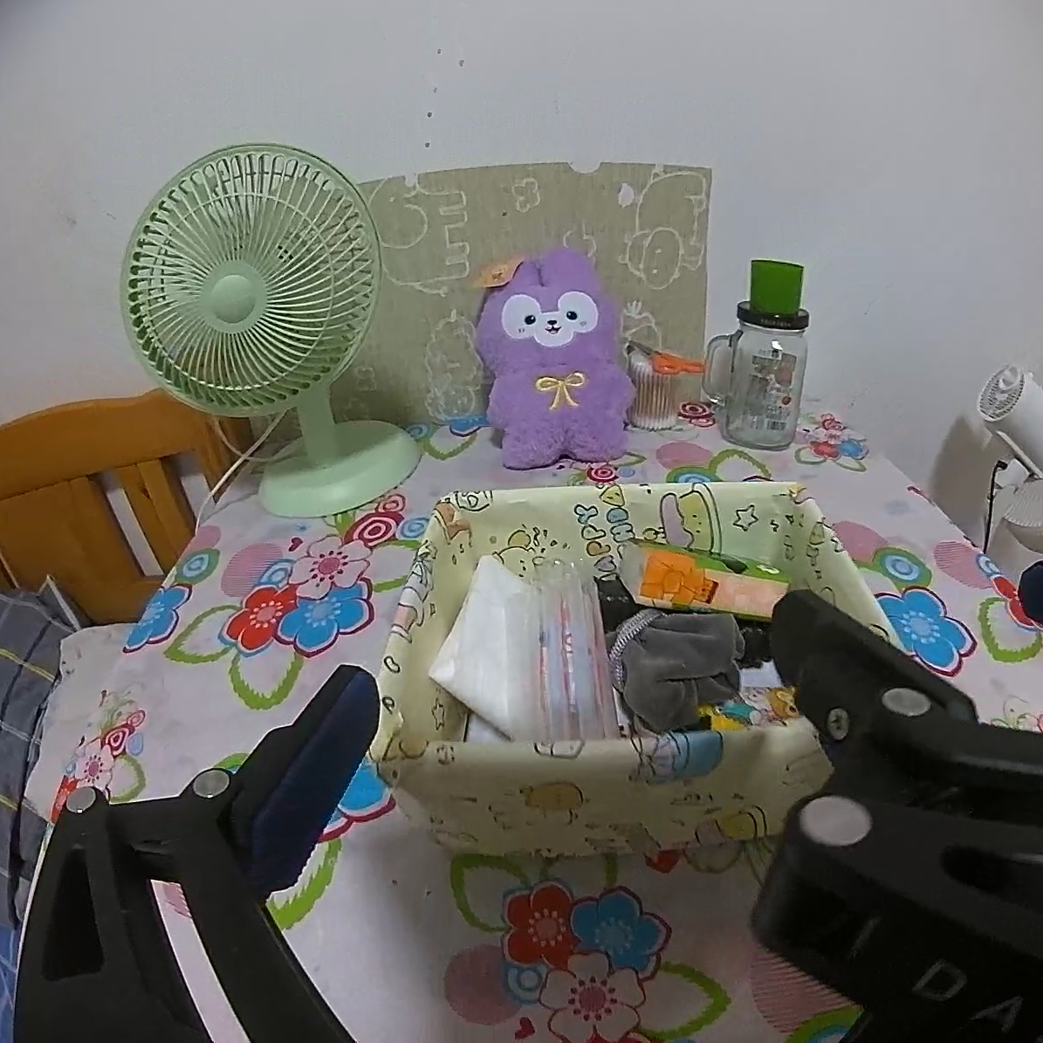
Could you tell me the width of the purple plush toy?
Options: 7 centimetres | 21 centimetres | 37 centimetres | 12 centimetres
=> 12 centimetres
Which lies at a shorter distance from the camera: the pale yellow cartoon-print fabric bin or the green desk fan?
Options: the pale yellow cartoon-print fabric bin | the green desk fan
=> the pale yellow cartoon-print fabric bin
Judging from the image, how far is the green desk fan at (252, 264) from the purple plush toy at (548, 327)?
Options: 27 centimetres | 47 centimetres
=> 27 centimetres
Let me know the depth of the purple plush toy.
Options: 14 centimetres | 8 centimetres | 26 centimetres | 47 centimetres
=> 47 centimetres
